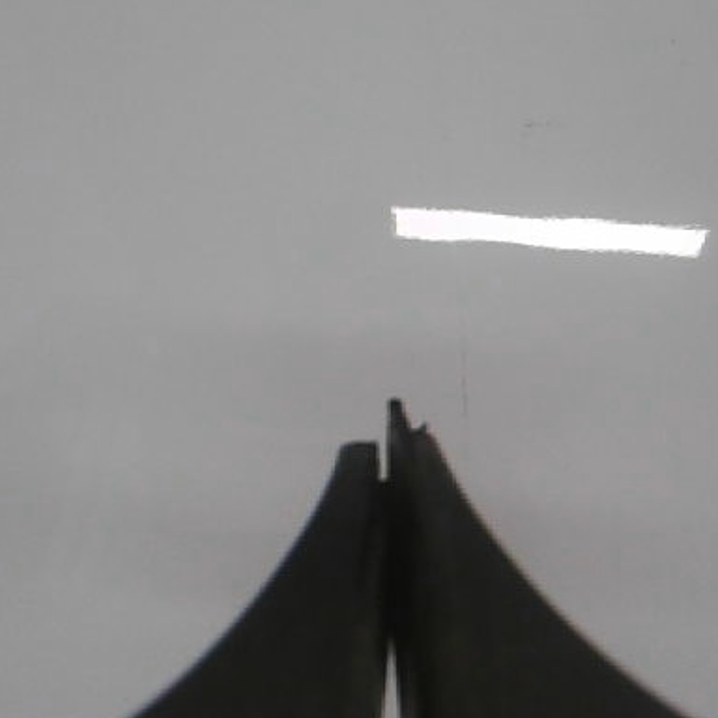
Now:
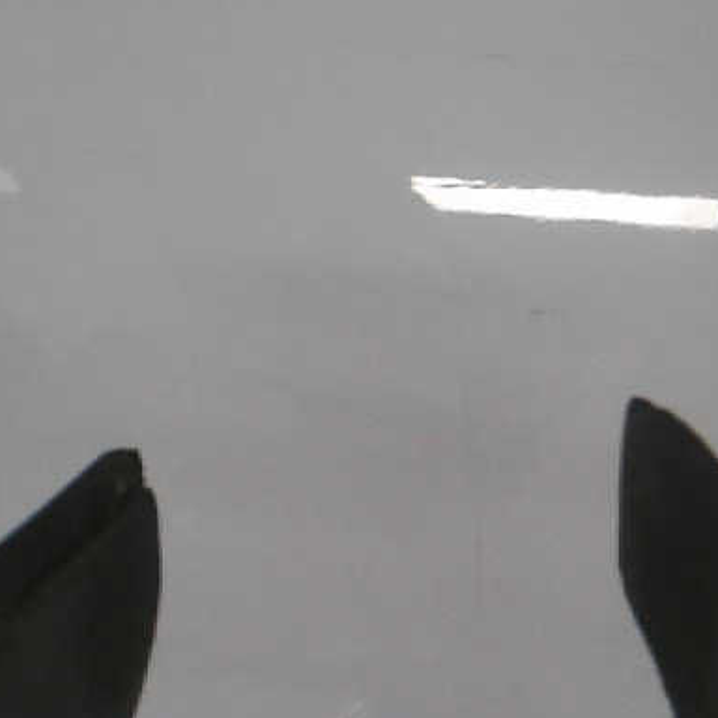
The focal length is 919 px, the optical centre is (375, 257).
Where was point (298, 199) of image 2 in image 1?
[262, 0]
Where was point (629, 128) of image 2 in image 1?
out of view
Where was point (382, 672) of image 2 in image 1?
hidden
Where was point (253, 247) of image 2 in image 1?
[211, 56]
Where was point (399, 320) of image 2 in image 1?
[375, 135]
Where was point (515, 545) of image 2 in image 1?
[506, 388]
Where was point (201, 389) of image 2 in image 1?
[149, 218]
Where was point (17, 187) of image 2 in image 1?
out of view
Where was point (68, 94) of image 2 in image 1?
out of view
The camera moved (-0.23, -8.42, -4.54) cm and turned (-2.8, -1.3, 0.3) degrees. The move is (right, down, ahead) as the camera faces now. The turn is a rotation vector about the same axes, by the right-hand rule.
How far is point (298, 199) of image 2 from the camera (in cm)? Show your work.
Same point in image 1: (262, 0)
Lens distortion: small
Corrected for the turn = (262, 0) rotated by (2.8, 1.3, -0.3) degrees = (280, -48)
Disparity in y = -48 - 199 = -247 px
Pixels from centre = -48 - 257 = -305 px
Depth = (focal length * move down - pixels from centre * move ahead) / disparity = (919 * (-8.42) - (-305) * (-4.54)) / (-247) = (-7737.98 - 1384.7) / (-247) = -9122.68 / (-247) = 36.9 cm
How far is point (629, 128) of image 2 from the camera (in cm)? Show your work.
Same point in image 1: out of view, so can't triangulate
Depth: about 35.7 cm
